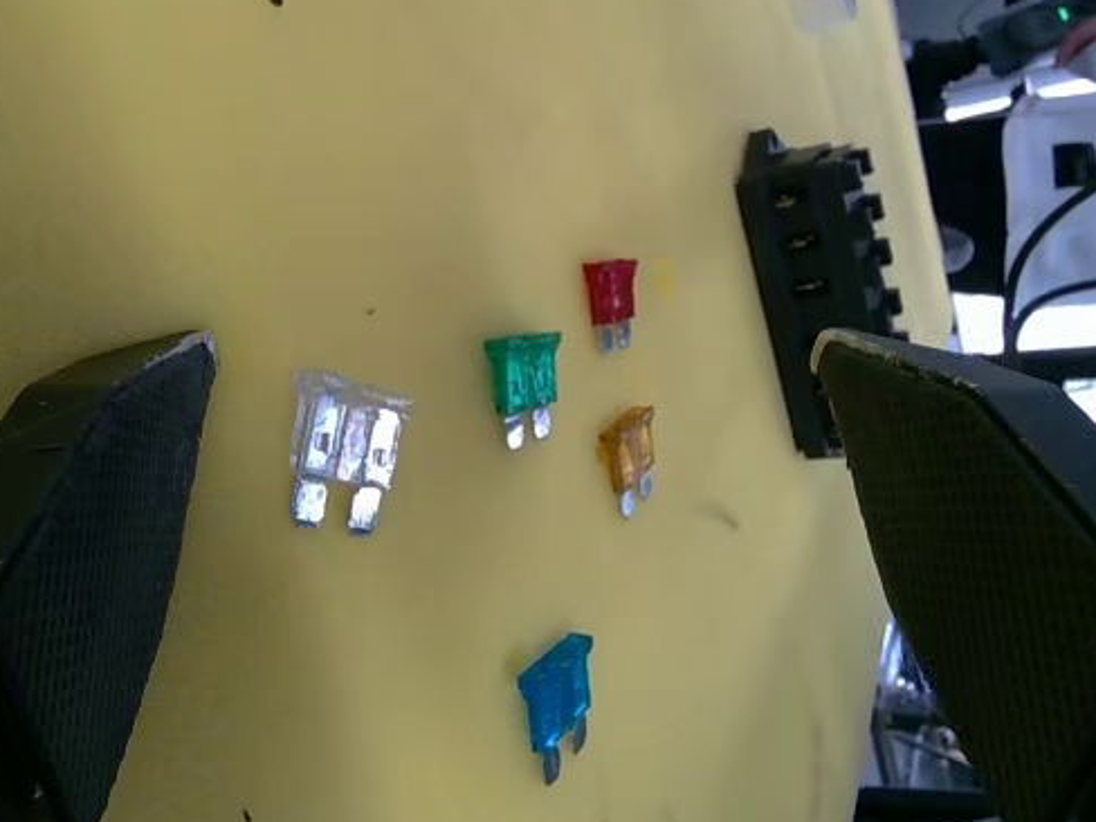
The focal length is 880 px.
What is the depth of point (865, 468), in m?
0.092
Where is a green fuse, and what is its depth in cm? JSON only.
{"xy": [522, 376], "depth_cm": 14.8}
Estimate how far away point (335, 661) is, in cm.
10.7
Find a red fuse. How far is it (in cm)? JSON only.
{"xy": [612, 295], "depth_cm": 18.0}
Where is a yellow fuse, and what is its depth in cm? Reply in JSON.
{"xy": [623, 450], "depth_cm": 17.5}
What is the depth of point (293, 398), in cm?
10.9
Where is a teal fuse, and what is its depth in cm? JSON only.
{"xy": [555, 695], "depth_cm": 14.0}
